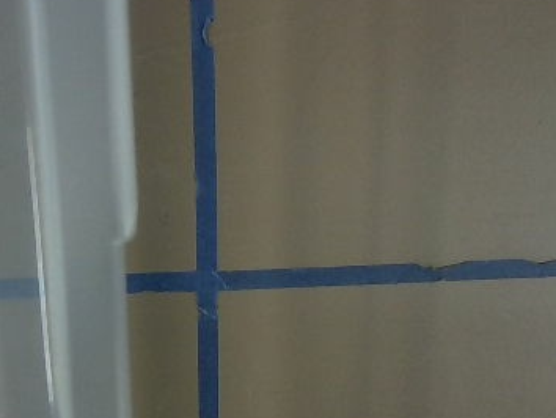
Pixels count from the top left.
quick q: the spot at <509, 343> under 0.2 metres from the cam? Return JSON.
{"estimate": false}

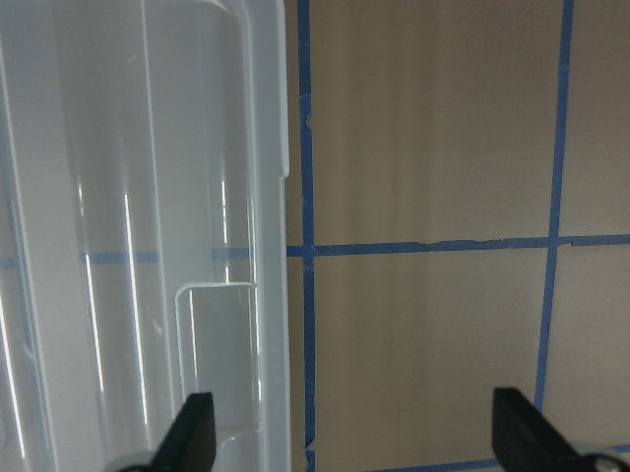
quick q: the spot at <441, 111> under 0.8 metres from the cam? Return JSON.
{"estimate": true}

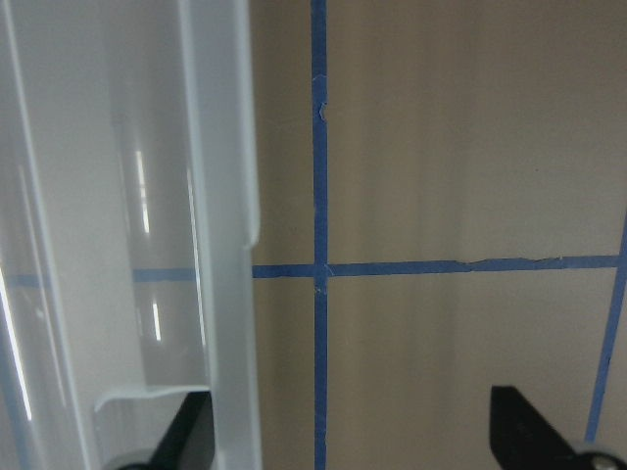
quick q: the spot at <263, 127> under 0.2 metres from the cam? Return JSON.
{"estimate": false}

